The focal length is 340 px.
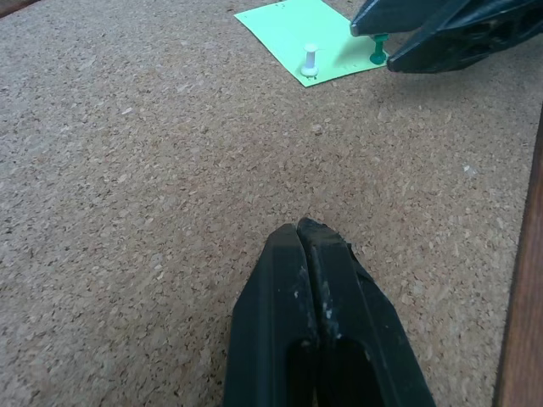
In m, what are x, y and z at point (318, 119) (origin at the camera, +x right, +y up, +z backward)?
(0.019, 0.035, -0.136)

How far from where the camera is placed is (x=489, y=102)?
14.6 cm

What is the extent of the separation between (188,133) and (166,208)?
1.38 inches

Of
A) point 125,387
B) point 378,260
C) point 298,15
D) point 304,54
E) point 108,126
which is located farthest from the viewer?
point 298,15

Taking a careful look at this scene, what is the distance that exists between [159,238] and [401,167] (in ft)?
0.29

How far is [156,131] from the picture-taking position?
0.427 ft

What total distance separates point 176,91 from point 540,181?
0.15m

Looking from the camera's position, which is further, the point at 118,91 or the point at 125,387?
the point at 118,91

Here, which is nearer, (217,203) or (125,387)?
(125,387)

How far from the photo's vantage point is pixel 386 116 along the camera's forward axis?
13.9cm

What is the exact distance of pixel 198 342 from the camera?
0.09 m

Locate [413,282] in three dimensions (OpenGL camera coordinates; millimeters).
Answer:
(42, -23, -98)

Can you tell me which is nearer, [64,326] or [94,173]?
[64,326]

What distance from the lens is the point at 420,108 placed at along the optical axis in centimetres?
14.3

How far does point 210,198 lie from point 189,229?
13 millimetres

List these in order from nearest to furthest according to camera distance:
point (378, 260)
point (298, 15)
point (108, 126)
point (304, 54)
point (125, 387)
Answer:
point (125, 387) < point (378, 260) < point (108, 126) < point (304, 54) < point (298, 15)

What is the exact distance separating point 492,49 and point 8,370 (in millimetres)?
183

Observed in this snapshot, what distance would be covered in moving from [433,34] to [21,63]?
0.581 ft

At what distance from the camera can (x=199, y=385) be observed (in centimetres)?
8.2

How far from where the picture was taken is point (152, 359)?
0.279ft

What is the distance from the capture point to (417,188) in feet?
0.39

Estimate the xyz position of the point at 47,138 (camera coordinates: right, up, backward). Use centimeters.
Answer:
(-8.7, 2.6, -12.7)

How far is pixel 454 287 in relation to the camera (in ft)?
0.32
